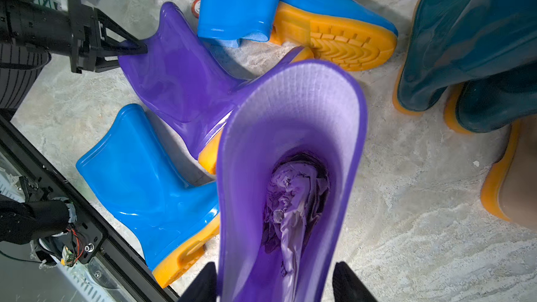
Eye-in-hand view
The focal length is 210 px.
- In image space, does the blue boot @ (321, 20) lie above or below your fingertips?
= above
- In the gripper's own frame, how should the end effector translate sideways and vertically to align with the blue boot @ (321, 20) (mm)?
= right: 67; up: 119
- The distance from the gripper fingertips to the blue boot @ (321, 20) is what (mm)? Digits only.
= 302
